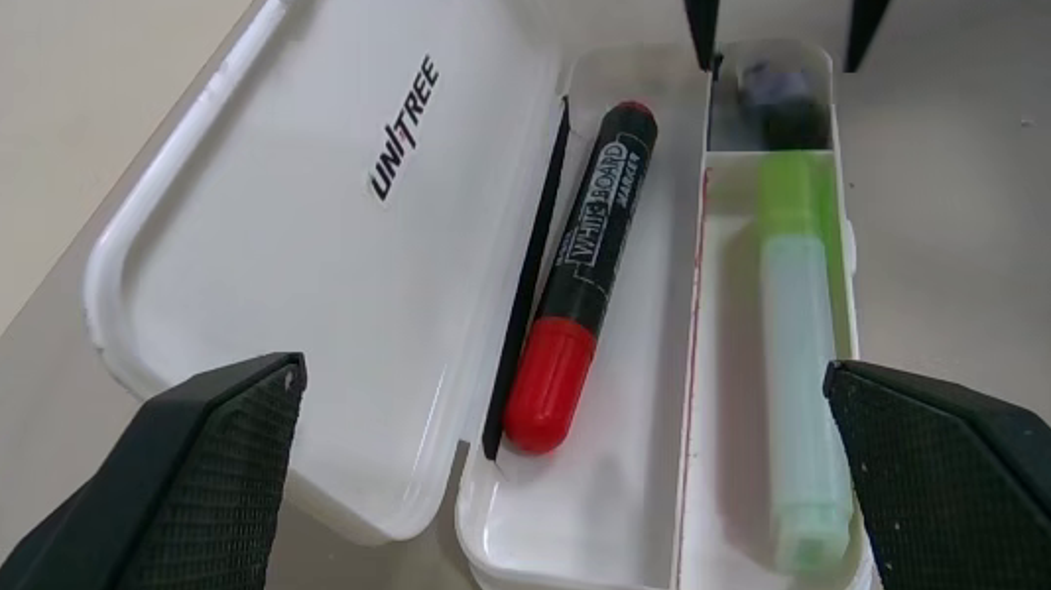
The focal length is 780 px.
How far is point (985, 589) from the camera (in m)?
0.069
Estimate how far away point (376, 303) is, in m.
0.179
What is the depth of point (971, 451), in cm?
7.2
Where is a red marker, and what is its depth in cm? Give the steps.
Pixel: (559, 353)
Edges: (553, 267), (611, 286)
Size in pixels = √((611 - 553)² + (286 - 267)²) = 61 px
Physical size ≈ 1.6 cm
Distance = focal length · physical size / size in pixels = 780 · 1.6 / 61 = 20.5 cm
